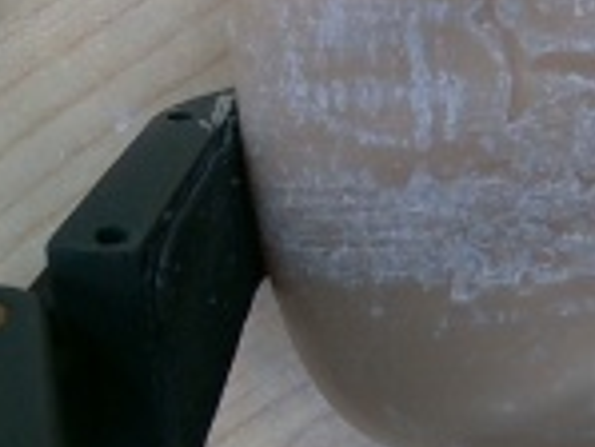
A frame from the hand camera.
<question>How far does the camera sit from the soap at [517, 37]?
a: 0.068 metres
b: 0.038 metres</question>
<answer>a</answer>
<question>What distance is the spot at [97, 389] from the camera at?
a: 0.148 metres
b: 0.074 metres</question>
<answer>b</answer>
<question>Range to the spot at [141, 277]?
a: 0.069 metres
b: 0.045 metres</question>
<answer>a</answer>
